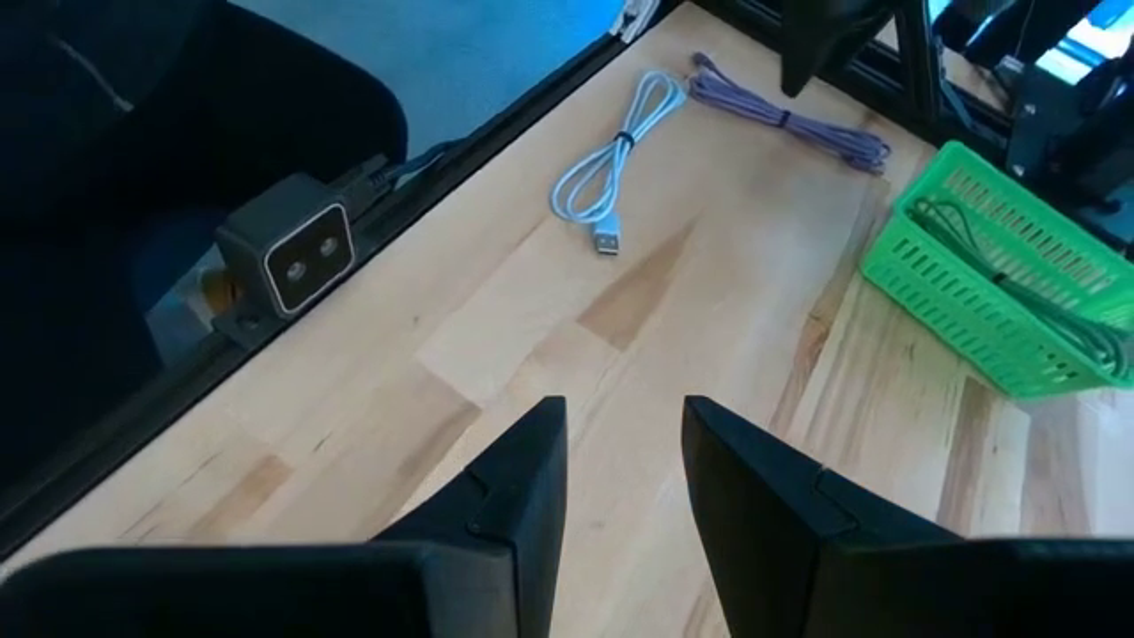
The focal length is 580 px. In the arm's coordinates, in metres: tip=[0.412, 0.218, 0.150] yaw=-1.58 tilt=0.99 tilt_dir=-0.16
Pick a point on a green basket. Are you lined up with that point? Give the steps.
Green basket: pixel (1040, 248)
Spot straight below the gripper: (521, 582)
Offset right in the image ≈ 0.331 m
Offset up in the image ≈ 0.212 m
Image right, in the arm's axes = (cos(yaw), sin(yaw)) = (cos(-1.58), sin(-1.58)) = (-0.009, -1.000)
Image up, in the arm's axes = (-sin(yaw), cos(yaw)) = (1.000, -0.009)
Move = offset right × image right + offset up × image up = 0.331 × (-0.009, -1.000) + 0.212 × (1.000, -0.009) = (0.209, -0.333) m
Target = tip + move = (0.412, 0.218) + (0.209, -0.333) = (0.621, -0.115) m
Length of the move = √(0.209² + (-0.333)²) = 0.393 m
Lined up (within 0.02 m)? 0.393 ≥ 0.02, so no
